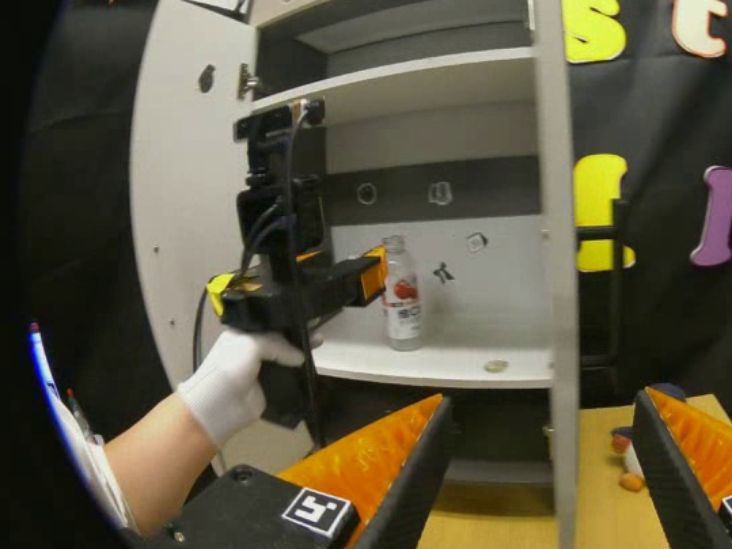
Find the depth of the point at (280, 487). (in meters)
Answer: 0.088 m.
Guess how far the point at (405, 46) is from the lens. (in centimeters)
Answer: 74.3 cm.
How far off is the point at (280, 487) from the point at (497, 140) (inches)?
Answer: Looks like 30.1 in.
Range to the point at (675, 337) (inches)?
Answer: The camera is 33.8 in from the point at (675, 337).
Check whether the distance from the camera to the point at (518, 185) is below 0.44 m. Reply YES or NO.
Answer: NO.
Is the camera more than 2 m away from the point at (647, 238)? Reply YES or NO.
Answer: NO.
